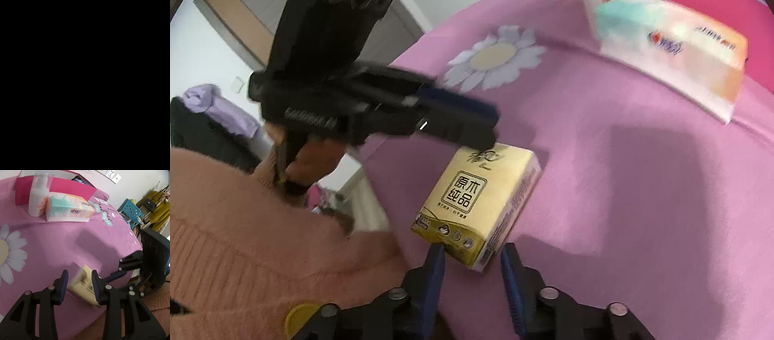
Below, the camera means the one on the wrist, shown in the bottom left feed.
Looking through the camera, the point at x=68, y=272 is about 14.5 centimetres away.
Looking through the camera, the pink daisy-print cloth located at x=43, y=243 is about 14.3 centimetres away.
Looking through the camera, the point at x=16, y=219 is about 12.3 centimetres away.
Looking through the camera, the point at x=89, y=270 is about 13.9 centimetres away.
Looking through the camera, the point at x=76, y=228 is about 20.5 centimetres away.
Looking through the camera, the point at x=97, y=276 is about 9.6 centimetres away.
